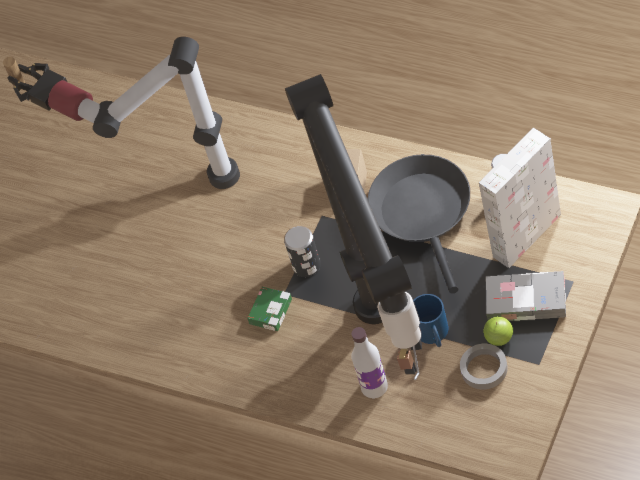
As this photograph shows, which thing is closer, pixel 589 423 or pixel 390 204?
pixel 390 204

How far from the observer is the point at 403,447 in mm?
4997

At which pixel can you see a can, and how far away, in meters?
(302, 251), 5.190 meters

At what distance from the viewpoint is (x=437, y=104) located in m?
6.584

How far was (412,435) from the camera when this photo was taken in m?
5.010

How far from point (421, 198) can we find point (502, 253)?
0.913 ft

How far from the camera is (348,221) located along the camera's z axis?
15.194 ft

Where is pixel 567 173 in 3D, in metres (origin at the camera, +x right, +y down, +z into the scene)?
(0.687, -0.185, 6.378)

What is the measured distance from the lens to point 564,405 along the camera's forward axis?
4.989 m

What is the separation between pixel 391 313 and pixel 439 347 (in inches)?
20.23

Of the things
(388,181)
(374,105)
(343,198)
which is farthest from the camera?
(374,105)

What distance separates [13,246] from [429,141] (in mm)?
1504

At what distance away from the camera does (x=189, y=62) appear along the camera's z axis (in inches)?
199.02

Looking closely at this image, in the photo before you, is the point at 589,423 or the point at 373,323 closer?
the point at 373,323

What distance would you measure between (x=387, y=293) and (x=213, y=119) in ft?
2.908

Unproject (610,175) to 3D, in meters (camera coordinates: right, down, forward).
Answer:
(0.803, -0.178, 6.350)

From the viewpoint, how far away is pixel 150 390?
20.395 feet

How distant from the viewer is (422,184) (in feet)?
17.603

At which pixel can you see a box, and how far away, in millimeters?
(269, 308), 5220 millimeters
